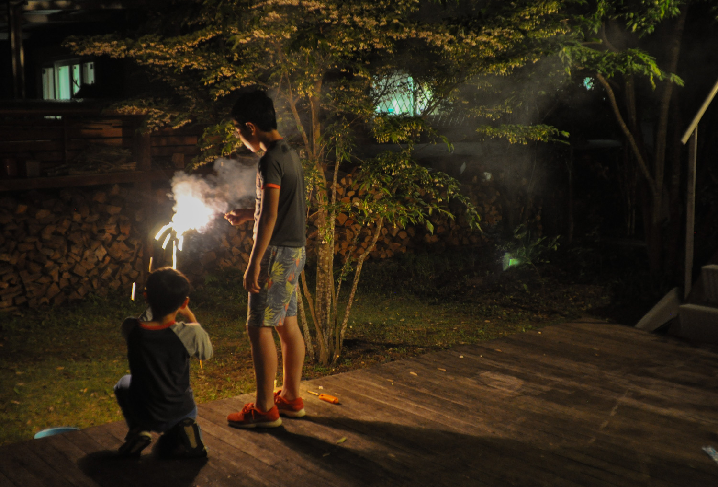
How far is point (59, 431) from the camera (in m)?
3.54
